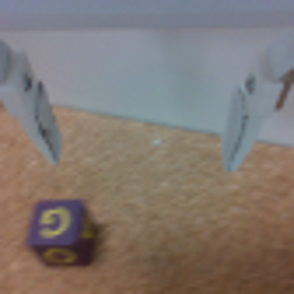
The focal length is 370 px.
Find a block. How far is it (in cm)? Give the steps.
Location: (61, 232)
Edges: (63, 201), (63, 264)
Apparent size = 264 - 201 = 63 px
Real size ≈ 4.2 cm
Distance from the camera = focal length · real size / apparent size = 370 · 4.2 / 63 = 24.7 cm
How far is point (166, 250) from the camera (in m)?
0.26
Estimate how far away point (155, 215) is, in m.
0.28
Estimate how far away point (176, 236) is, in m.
0.27
